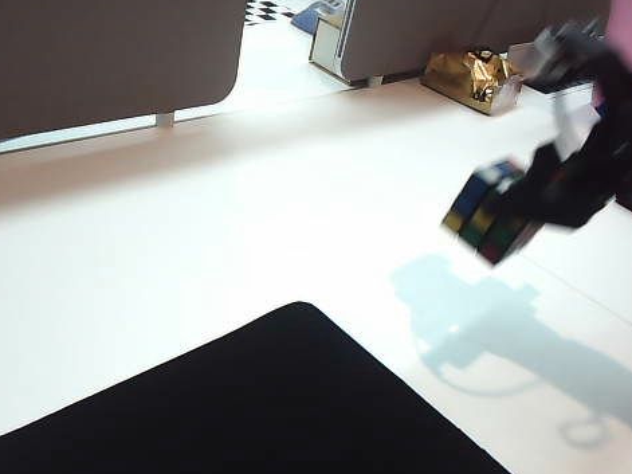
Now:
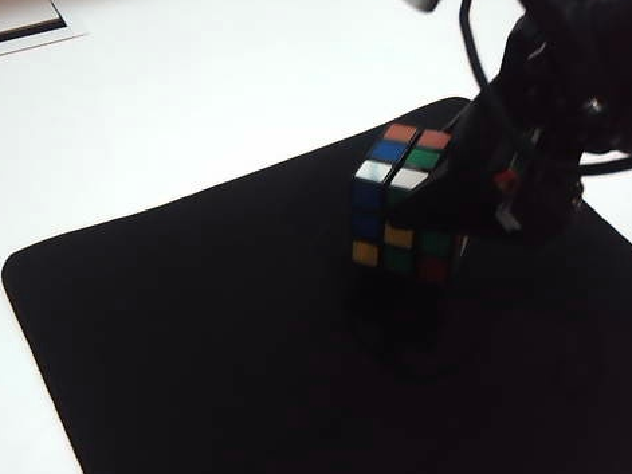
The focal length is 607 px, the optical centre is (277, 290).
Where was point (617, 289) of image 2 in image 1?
[447, 470]
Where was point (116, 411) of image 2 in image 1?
out of view
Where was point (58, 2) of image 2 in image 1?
out of view
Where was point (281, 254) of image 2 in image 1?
[143, 467]
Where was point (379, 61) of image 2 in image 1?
[232, 273]
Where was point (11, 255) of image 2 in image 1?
out of view
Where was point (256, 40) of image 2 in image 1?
[121, 259]
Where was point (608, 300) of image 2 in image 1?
out of view
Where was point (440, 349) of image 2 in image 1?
out of view
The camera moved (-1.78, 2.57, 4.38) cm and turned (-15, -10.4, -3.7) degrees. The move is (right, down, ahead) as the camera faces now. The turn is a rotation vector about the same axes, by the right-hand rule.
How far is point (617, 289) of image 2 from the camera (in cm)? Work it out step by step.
In image 1: (447, 470)
Lens distortion: small
Without the rotation = (447, 470) rotated by (15, 10.4, 3.7) degrees = (556, 326)
Parallax in x = 556 - 617 = -61 px
Pixels from centre = 556 - 277 = 279 px
Depth = (focal length · move right - pixels from centre · move ahead) / parallax = (607 · (-1.78) - 279 · 4.38) / (-61) = (-1080.46 - 1222.02) / (-61) = -2302.48 / (-61) = 37.7 cm
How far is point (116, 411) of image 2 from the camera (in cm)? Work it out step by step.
In image 1: out of view, so can't triangulate
Depth by eye ≈ 31.3 cm
